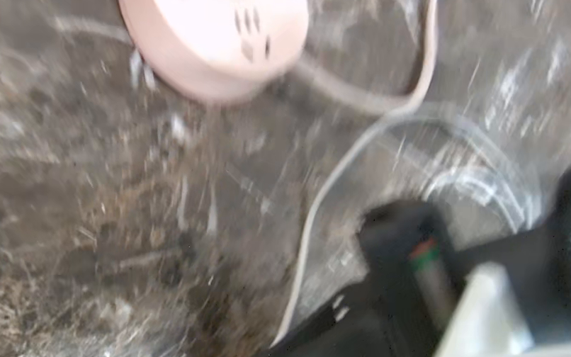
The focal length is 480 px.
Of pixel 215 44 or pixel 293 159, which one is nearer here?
pixel 215 44

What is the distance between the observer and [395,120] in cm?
35.2

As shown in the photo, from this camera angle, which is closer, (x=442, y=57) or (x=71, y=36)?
(x=71, y=36)

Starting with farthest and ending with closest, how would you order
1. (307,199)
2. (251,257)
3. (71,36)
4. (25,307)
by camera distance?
(307,199) → (251,257) → (71,36) → (25,307)

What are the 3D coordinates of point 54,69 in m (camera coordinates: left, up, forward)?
(0.103, 0.046, 0.197)

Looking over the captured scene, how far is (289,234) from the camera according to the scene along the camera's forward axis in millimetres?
263

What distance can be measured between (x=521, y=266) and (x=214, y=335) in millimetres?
119

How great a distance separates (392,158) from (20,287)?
0.244 m

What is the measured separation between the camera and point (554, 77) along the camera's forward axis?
1.731 feet

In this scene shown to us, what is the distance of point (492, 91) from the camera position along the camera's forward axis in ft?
1.462

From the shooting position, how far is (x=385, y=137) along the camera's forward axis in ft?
1.112

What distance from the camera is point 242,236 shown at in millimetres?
242

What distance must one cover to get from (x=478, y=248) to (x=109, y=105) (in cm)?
15.8

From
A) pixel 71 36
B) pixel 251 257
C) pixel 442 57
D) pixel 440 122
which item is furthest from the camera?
pixel 442 57

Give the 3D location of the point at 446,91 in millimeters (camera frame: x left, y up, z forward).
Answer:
(-112, 60, 401)

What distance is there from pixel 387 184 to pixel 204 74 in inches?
5.84

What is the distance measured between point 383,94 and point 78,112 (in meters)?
0.216

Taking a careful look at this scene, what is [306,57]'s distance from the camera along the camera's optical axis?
1.022 feet

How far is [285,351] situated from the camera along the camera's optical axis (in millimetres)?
208

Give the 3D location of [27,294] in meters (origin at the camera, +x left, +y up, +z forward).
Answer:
(0.099, -0.042, 0.165)

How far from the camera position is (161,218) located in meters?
0.214

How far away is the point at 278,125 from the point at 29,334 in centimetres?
16.9

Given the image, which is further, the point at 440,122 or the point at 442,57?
the point at 442,57
